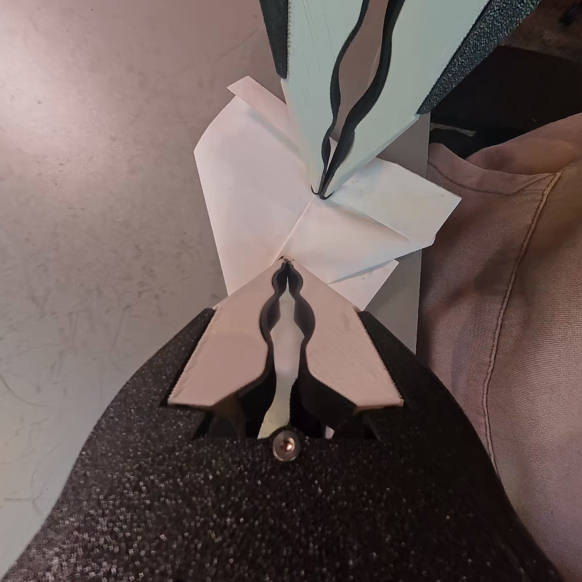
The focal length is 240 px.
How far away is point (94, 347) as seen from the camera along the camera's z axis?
0.14 metres

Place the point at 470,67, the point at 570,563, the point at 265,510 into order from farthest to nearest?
the point at 570,563
the point at 470,67
the point at 265,510

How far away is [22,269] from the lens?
13.5cm

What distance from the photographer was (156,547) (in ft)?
0.13

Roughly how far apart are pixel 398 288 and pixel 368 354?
0.319ft

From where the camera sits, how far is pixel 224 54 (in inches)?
6.31

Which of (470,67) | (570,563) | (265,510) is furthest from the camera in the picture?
(570,563)

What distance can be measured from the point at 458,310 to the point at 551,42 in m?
1.78

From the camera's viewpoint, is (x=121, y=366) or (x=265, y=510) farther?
(x=121, y=366)

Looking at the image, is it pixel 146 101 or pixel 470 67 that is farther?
pixel 146 101

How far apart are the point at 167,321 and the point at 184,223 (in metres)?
0.06

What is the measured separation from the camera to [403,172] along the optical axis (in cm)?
16.3

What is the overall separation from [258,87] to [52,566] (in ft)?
0.71

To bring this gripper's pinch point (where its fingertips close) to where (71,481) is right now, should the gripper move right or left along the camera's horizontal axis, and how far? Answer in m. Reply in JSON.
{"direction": "left", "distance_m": 0.046}

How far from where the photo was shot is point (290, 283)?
12.7 centimetres

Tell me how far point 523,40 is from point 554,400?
1.73 meters

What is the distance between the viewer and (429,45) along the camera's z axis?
0.08 meters

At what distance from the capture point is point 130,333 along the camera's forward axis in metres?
0.14

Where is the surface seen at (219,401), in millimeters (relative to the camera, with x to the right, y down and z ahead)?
(-19, 29, 64)

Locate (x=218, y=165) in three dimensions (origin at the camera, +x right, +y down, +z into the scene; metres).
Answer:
(-0.045, -0.078, 0.153)

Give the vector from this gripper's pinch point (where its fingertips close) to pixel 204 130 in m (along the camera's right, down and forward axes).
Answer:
(-0.055, -0.087, 0.002)

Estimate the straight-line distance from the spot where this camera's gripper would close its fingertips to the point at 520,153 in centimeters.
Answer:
23.1

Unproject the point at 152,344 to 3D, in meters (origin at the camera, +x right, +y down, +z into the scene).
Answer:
(-0.080, 0.031, 0.140)

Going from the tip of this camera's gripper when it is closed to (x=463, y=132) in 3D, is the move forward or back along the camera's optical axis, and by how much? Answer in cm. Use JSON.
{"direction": "forward", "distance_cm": 12.5}

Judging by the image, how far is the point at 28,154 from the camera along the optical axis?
140 mm

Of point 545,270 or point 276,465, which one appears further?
point 545,270

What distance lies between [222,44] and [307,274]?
16.8cm
